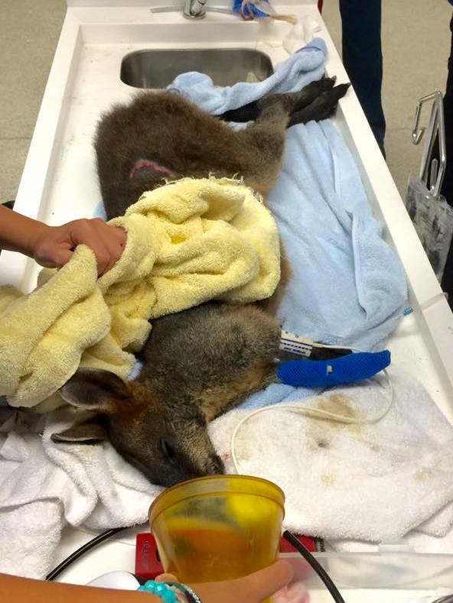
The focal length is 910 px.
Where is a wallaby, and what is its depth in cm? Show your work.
Position in the image: (205, 332)
Edges: (156, 481), (214, 118)
Size in the image = √((214 − 156)² + (481 − 118)²) = 368 px
True size ≈ 49.4 cm
Distance = focal length × true size / size in the image = 910 × 49.4 / 368 = 122.2 cm
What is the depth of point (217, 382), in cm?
119.8
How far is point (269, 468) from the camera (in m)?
1.07
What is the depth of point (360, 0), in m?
1.67
